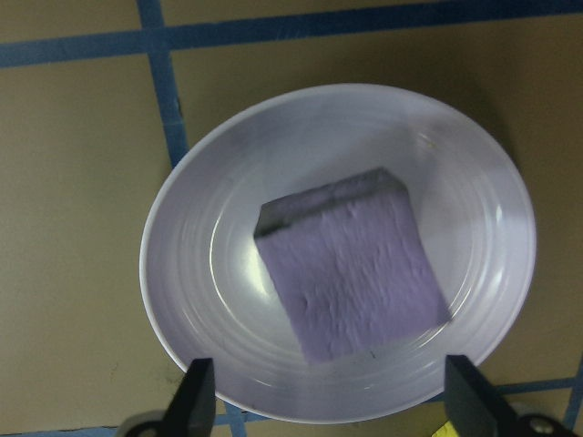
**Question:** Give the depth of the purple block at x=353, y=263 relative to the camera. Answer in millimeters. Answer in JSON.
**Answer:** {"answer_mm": 170}

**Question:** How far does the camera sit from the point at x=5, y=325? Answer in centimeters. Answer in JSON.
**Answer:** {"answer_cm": 24.6}

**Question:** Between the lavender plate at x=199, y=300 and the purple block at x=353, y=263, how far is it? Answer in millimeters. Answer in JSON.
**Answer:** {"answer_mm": 103}

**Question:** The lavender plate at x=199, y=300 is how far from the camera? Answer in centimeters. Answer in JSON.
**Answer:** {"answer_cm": 23.2}

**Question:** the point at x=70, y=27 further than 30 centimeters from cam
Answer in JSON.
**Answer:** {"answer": false}

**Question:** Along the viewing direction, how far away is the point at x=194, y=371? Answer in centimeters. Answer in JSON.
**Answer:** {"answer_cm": 13.5}

